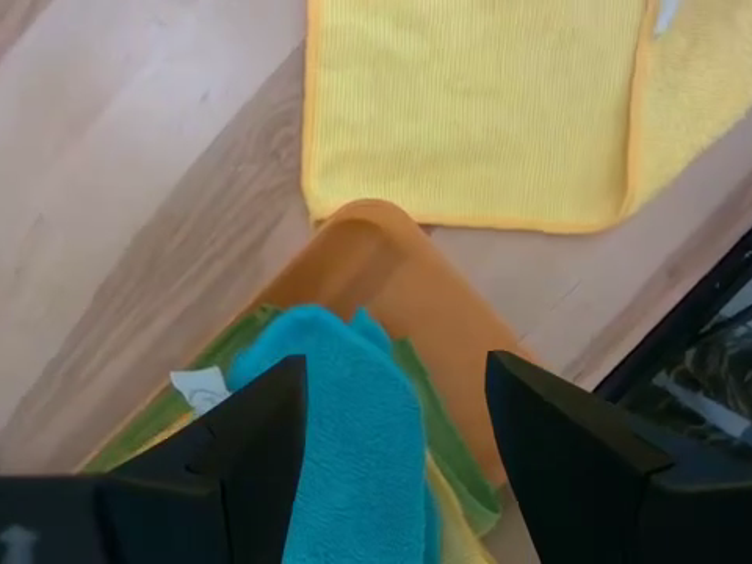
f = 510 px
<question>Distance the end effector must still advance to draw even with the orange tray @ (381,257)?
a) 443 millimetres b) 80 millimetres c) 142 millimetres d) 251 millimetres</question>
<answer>c) 142 millimetres</answer>
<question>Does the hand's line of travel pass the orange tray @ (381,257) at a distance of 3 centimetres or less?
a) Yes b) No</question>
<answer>a) Yes</answer>
